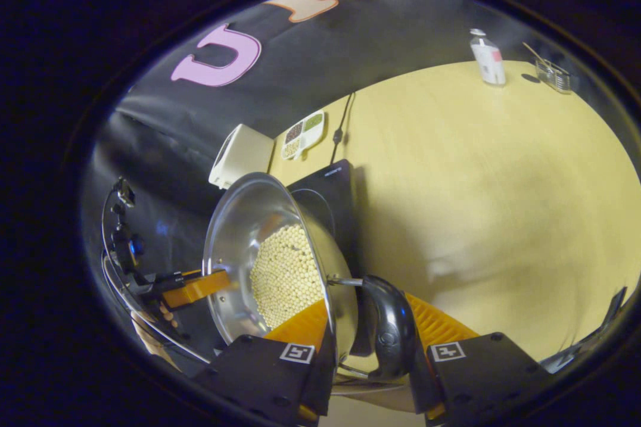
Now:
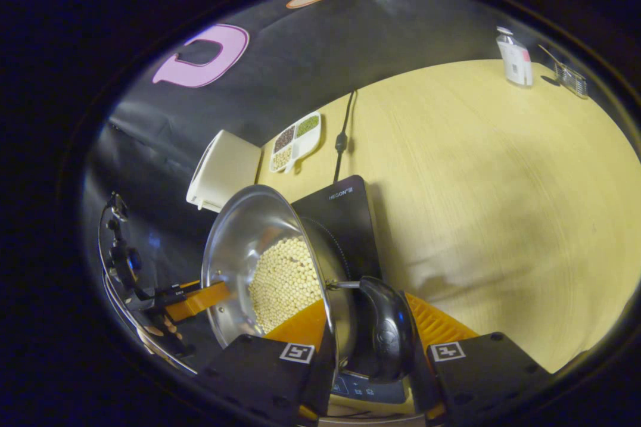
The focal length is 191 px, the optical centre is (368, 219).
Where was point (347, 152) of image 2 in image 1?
[342, 143]
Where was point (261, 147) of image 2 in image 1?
[274, 139]
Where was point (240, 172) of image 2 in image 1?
[257, 158]
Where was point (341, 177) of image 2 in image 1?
[334, 162]
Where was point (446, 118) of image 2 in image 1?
[420, 116]
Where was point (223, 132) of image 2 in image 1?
[241, 125]
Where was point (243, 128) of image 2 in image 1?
[256, 122]
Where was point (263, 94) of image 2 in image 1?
[275, 94]
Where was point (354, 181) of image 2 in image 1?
[342, 163]
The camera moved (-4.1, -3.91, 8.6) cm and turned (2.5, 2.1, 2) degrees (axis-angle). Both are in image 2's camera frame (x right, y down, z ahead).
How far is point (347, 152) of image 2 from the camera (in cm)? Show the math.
Same point in image 1: (342, 143)
Lens distortion: too large to triangulate
Depth by eye ~ 31.8 cm
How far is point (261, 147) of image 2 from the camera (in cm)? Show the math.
Same point in image 1: (274, 139)
Lens distortion: too large to triangulate
Depth by eye ~ 50.9 cm
